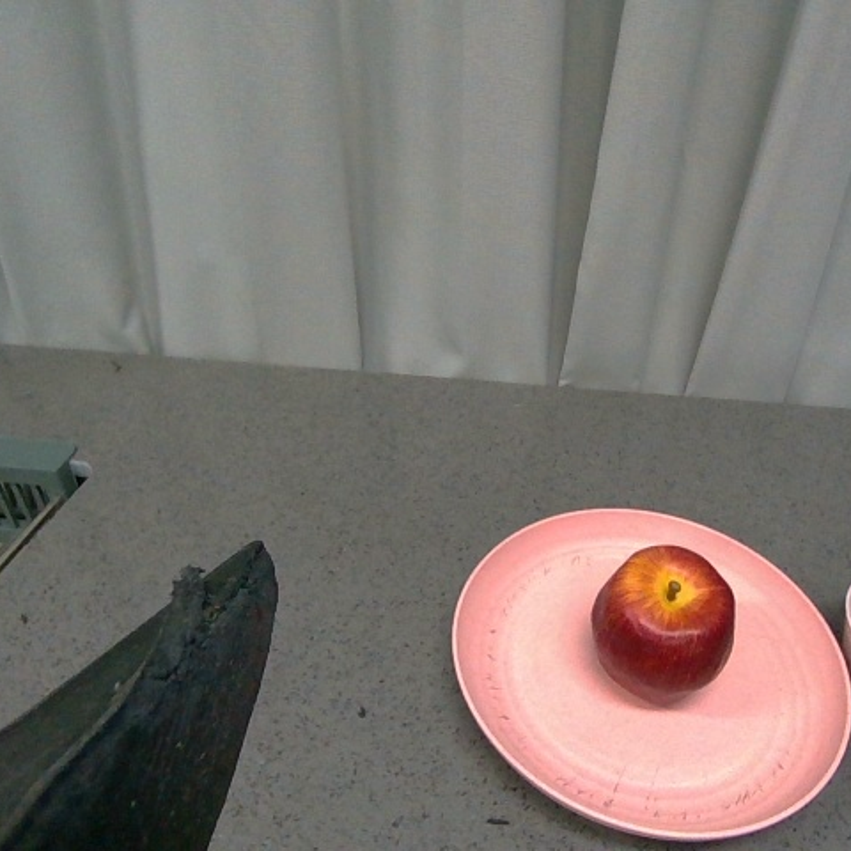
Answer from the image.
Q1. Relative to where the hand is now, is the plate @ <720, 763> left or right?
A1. Right, judging by the image.

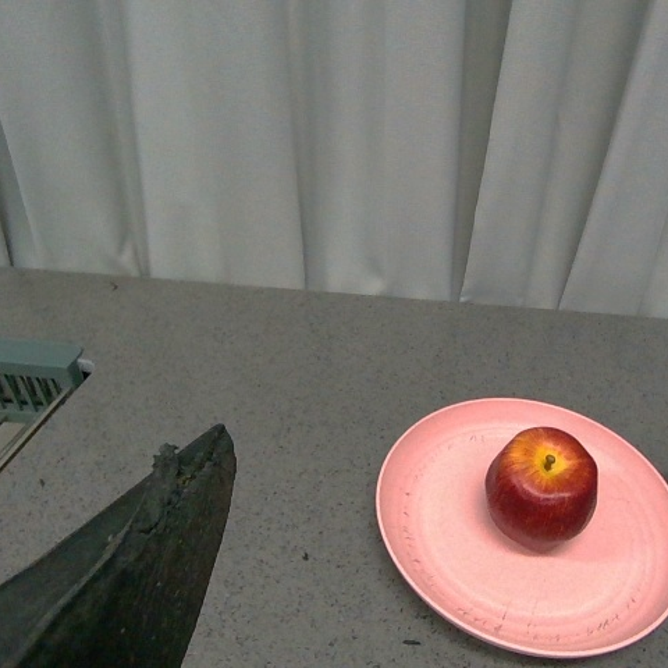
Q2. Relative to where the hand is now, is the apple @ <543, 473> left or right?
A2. Right, judging by the image.

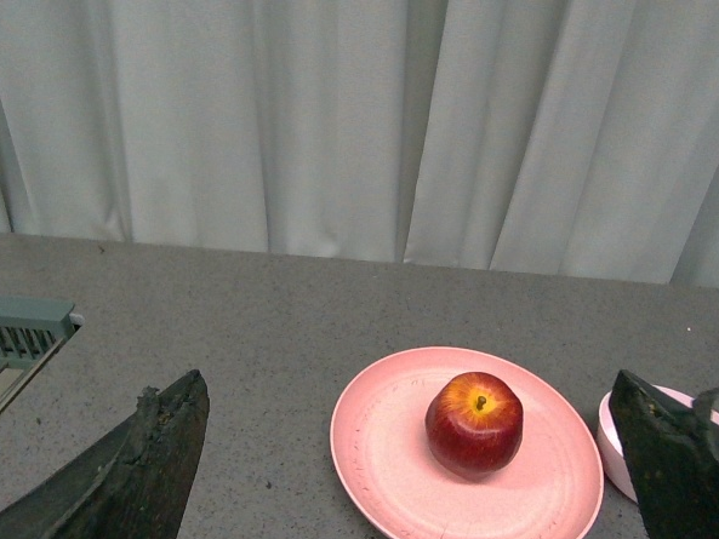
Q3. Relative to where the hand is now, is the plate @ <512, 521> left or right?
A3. Right, judging by the image.

